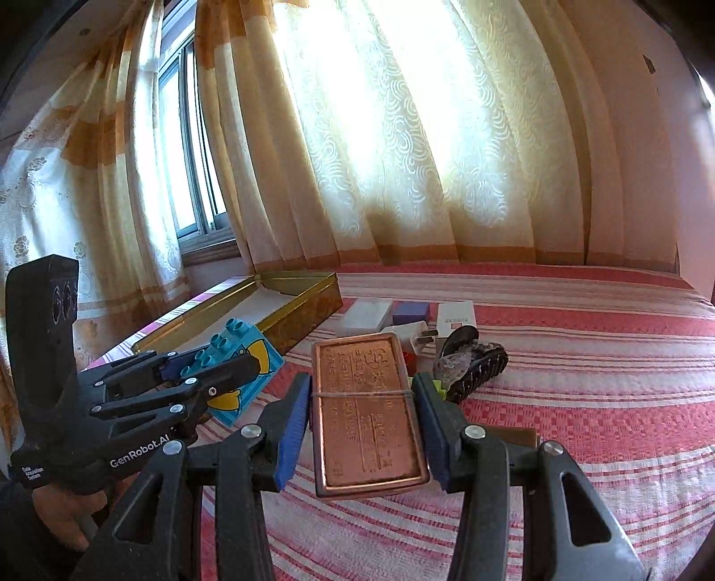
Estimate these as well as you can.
Guess how far the spot at (276, 122) is from the lens. In centimetres, please. Answer in a sentence.
In this image, the depth of the spot at (276, 122) is roughly 47.3 cm.
Tell me the distance between the camera and the spot at (326, 401). In centimetres, please. Answer in a sentence.
From where the picture was taken, the spot at (326, 401) is about 10.6 cm away.
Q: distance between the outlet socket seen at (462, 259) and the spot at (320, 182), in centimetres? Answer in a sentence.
I'd need a view that shows the outlet socket, and this one doesn't.
Find a copper-coloured flat case and give the pixel.
(364, 410)
